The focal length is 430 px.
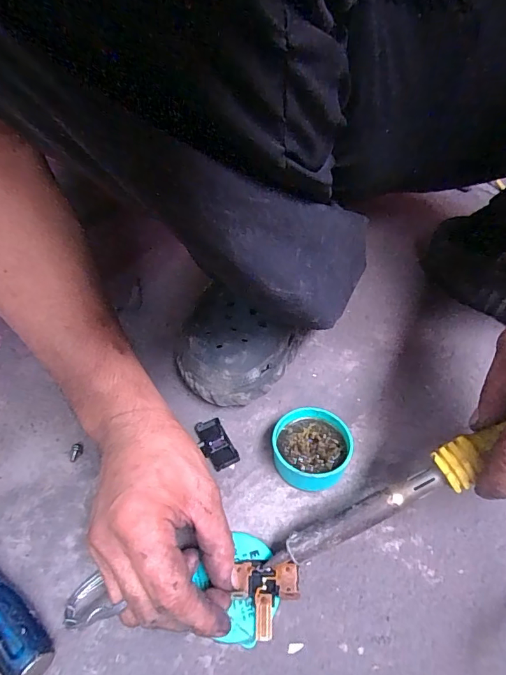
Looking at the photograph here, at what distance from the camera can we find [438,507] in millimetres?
317

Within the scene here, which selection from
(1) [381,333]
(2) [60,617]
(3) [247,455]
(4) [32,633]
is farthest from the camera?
(1) [381,333]

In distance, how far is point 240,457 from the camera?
351 millimetres

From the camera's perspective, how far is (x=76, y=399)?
0.29 m

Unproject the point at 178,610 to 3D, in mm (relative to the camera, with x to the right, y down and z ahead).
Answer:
(-38, 140, 219)

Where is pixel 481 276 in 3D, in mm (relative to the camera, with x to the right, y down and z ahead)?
(235, -63, 439)

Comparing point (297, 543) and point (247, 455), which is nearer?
point (297, 543)

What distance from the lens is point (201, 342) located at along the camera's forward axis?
0.38 meters

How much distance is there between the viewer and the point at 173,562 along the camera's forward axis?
8.81 inches

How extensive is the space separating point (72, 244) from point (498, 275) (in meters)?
0.39

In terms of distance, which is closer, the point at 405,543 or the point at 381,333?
the point at 405,543

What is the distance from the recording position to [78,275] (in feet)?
0.96

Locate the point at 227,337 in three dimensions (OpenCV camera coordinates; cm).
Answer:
(-2.2, 0.0, 37.4)

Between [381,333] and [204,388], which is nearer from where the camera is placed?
[204,388]

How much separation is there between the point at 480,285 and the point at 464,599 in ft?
0.97

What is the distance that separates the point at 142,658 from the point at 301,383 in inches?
9.40

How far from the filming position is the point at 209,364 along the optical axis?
35.9cm

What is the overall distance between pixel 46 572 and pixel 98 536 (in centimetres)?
10.0

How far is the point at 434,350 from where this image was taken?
0.43 m

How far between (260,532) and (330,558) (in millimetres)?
52

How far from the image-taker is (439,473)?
0.851ft

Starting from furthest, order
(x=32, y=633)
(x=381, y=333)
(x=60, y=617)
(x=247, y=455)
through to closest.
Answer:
1. (x=381, y=333)
2. (x=247, y=455)
3. (x=60, y=617)
4. (x=32, y=633)

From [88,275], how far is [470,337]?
369 millimetres
